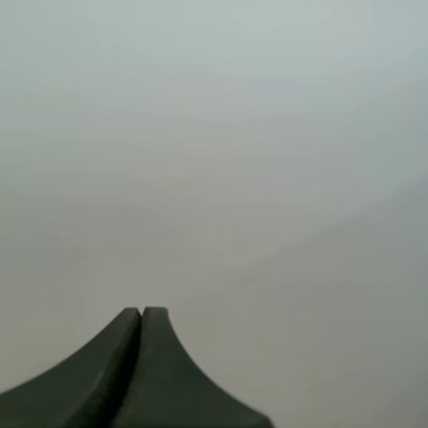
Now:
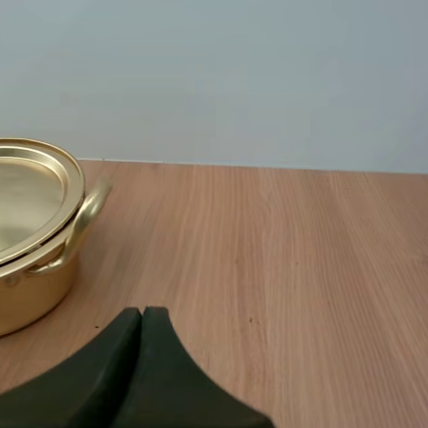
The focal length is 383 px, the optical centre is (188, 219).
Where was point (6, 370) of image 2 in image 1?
out of view
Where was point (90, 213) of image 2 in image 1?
out of view
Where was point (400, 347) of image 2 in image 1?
out of view
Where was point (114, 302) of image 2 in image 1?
out of view
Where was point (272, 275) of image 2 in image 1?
out of view
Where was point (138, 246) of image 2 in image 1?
out of view
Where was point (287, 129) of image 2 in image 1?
out of view
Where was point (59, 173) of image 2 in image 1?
out of view
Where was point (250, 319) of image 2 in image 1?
out of view
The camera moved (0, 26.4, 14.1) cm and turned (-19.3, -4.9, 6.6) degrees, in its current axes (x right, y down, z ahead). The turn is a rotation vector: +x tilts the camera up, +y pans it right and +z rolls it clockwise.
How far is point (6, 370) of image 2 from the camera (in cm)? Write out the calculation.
In image 1: out of view, so can't triangulate
Depth by eye ≈ 25.2 cm
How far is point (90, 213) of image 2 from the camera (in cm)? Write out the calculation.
In image 1: out of view, so can't triangulate
Depth by eye ≈ 24.9 cm
